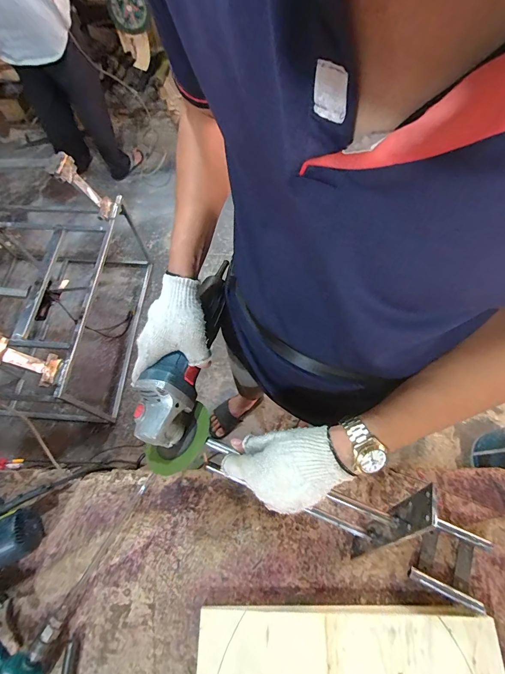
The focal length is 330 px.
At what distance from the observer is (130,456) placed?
3.993 feet

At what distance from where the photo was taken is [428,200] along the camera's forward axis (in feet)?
0.609

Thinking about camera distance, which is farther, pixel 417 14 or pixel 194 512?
pixel 194 512

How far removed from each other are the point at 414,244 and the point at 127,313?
1395 millimetres

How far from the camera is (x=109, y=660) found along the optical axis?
0.430 metres

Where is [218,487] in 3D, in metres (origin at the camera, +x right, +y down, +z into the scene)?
(-0.054, 0.239, 0.519)

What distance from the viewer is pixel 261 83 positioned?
0.189 meters

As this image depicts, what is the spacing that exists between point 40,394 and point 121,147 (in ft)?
4.266

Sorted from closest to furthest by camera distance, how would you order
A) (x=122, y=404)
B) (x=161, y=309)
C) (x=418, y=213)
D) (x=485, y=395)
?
(x=418, y=213) → (x=485, y=395) → (x=161, y=309) → (x=122, y=404)

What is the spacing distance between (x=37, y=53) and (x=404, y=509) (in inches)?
65.93

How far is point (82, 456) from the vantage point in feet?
3.959

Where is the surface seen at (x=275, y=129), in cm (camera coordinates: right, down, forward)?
(1.4, -12.8, 20.2)

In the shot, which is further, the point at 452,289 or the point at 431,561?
the point at 431,561

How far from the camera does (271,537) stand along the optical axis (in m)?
0.488

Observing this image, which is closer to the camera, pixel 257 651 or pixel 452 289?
pixel 452 289

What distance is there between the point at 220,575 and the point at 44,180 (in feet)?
6.358

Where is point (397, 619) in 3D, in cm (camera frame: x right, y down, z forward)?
(19.0, 37.0, 42.7)

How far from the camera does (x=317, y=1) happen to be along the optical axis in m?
0.142

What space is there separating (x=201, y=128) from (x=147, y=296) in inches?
45.33

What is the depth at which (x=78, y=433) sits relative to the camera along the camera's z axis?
126.0 centimetres

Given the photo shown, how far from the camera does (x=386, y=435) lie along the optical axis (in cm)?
32.4

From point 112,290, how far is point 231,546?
129.9 cm

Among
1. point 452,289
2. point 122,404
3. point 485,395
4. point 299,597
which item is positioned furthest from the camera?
point 122,404
